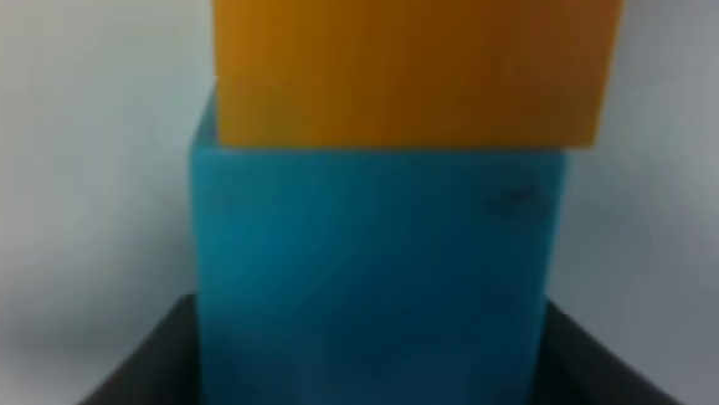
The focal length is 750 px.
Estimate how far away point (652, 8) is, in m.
0.105
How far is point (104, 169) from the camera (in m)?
0.112
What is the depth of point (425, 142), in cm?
8.5
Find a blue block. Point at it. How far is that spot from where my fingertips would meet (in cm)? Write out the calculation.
Where the fingertips would meet: pixel (339, 324), depth ≈ 12.0 cm
Blue block: pixel (373, 293), depth ≈ 9.2 cm
Ahead = object depth - fingertip depth = 9.2 - 12.0 = -2.8 cm
Right of the fingertips ≈ 0.3 cm
Down from the fingertips ≈ -1.1 cm
Total distance = sqrt(ahead^2 + right^2 + down^2) = sqrt((-2.8)^2 + 0.3^2 + (-1.1)^2) = 3.0 cm
